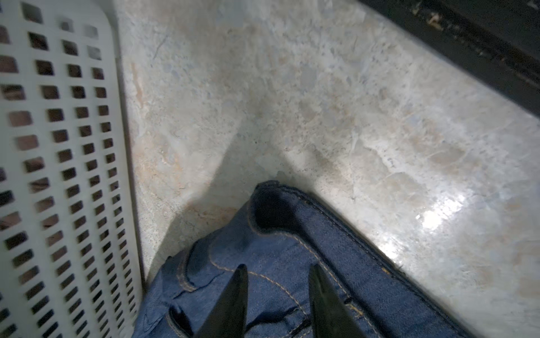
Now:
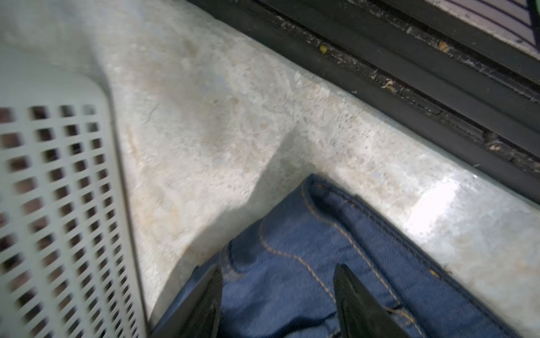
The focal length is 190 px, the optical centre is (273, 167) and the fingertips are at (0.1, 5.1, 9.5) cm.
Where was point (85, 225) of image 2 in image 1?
[84, 177]
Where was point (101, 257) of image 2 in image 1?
[100, 214]
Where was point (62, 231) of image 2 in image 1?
[59, 177]
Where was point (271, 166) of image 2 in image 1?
[287, 110]
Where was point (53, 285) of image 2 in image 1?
[48, 232]
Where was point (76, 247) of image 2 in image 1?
[74, 198]
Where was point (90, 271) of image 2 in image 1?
[87, 227]
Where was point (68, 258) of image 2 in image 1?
[65, 208]
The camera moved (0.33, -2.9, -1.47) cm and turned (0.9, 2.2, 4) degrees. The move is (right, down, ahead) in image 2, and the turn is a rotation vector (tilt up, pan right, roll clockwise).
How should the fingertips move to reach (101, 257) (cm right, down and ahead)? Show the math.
Same point in image 1: (100, 214)
Lens distortion: small, but non-square pixels can throw off triangulation
Estimated depth ≈ 14.0 cm
Right of the camera ≈ -12.7 cm
Down from the camera ≈ 6.2 cm
From the fingertips = (right, down, depth) - fingertips = (-12.7, 6.2, 14.0) - (0.1, 5.1, 9.5) = (-12.8, 1.1, 4.5) cm
If I closed now, would that point be between the fingertips? no
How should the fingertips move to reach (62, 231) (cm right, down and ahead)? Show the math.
Same point in image 1: (59, 177)
Lens distortion: small, but non-square pixels can throw off triangulation
Estimated depth ≈ 11.2 cm
Right of the camera ≈ -12.5 cm
Down from the camera ≈ 3.5 cm
From the fingertips = (right, down, depth) - fingertips = (-12.5, 3.5, 11.2) - (0.1, 5.1, 9.5) = (-12.6, -1.6, 1.7) cm
If I closed now, would that point be between the fingertips? no
